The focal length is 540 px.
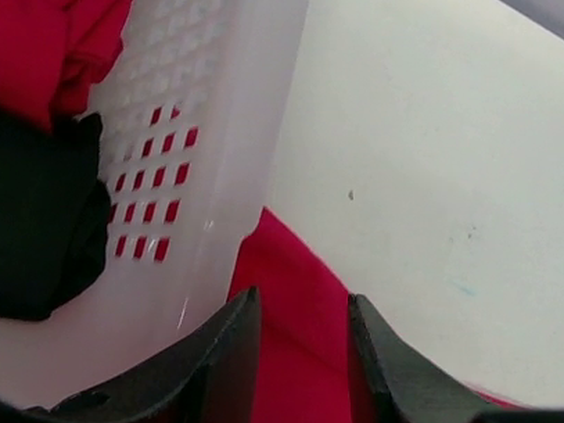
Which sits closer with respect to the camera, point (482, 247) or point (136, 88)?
point (136, 88)

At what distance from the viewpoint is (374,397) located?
78 mm

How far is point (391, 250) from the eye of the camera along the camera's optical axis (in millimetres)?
279

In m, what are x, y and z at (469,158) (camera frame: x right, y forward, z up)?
(0.107, 0.305, 0.030)

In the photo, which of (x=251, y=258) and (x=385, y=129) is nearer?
(x=251, y=258)

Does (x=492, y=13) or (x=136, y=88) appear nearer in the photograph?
(x=136, y=88)

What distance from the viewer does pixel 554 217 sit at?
13.04 inches

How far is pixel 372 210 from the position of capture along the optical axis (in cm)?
27.6

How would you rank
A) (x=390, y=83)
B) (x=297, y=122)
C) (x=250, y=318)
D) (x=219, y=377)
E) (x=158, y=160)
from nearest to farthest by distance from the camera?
(x=219, y=377)
(x=250, y=318)
(x=158, y=160)
(x=297, y=122)
(x=390, y=83)

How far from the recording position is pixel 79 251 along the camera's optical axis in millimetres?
161

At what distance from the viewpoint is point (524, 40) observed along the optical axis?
329 millimetres

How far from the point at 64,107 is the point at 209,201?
0.08 meters

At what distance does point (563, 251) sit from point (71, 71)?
0.981 feet

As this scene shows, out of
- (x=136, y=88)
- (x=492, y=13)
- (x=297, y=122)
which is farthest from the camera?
(x=492, y=13)

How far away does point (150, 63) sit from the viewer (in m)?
0.17

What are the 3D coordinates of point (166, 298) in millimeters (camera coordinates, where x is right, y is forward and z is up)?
(-28, 136, -22)

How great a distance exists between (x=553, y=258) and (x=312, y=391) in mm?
183

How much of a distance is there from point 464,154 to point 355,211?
81 millimetres

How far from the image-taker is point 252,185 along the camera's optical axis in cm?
14.5

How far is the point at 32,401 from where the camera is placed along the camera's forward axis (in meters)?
0.16

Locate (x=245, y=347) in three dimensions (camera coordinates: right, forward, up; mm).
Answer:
(-8, 117, -29)

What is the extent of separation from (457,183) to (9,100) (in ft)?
0.74

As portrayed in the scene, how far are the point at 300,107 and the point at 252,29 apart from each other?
11.8 cm
